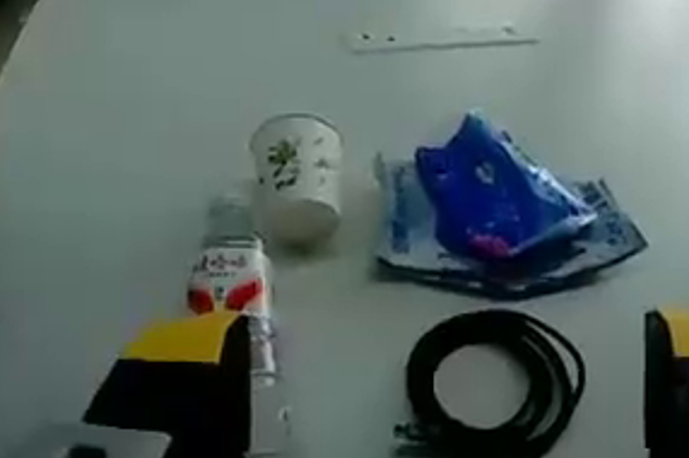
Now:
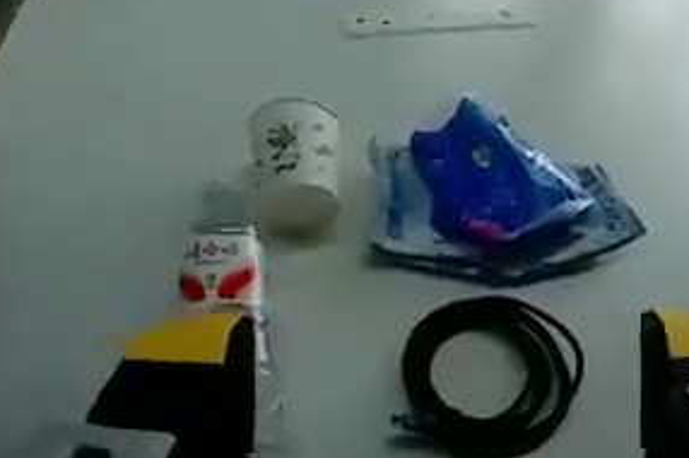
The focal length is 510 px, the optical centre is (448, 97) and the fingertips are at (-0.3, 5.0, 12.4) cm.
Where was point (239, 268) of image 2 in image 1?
[246, 281]
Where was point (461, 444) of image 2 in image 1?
[463, 454]
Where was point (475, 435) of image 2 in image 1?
[478, 445]
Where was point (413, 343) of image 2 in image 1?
[416, 356]
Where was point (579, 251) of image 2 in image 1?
[582, 266]
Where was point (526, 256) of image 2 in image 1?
[529, 271]
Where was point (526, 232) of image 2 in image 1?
[529, 247]
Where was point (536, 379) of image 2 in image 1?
[537, 391]
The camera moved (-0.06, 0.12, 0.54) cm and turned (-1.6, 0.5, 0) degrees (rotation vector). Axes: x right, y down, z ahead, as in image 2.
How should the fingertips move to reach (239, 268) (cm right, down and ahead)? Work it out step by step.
Match in image 1: (246, 281)
Lens distortion: too large to triangulate
Estimated depth ≈ 24.8 cm
Right of the camera ≈ -11.3 cm
Down from the camera ≈ 9.3 cm
Offset = (right, down, depth) - fingertips = (-11.3, 9.3, 24.8) - (-0.3, 5.0, 12.4) = (-11.0, 4.3, 12.4) cm
Between the fingers? no
